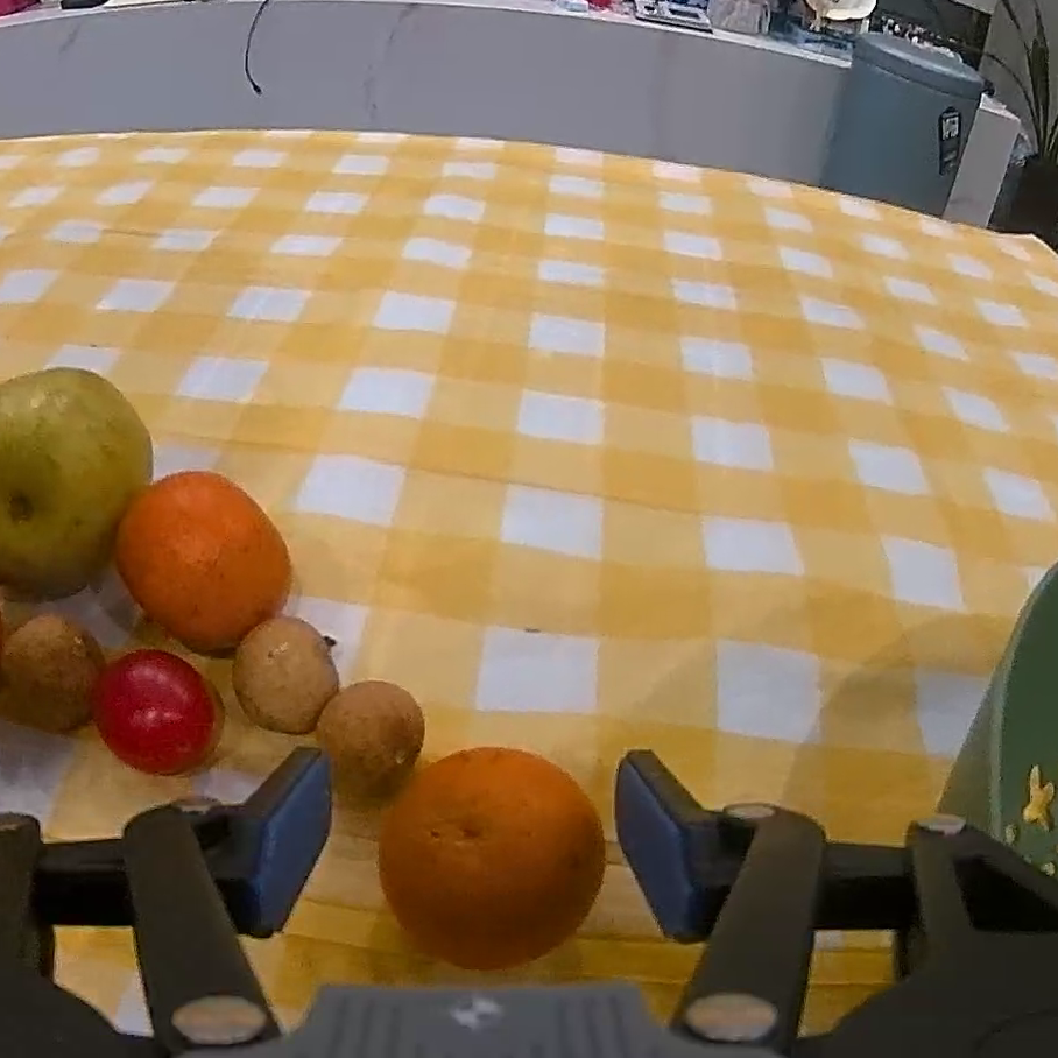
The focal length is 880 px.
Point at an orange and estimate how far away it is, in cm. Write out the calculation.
Position in the image: (493, 846)
Endpoints: (396, 917), (587, 797)
Apparent size = √((587 − 396)² + (917 − 797)²) = 226 px
Physical size ≈ 4.4 cm
Depth = focal length × physical size ÷ apparent size = 880 × 4.4 ÷ 226 = 17.1 cm
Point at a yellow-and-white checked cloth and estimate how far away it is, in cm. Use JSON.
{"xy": [720, 473], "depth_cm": 29.1}
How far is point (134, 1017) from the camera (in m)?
0.15
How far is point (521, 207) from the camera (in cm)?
43.6
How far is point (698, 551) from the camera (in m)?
0.26
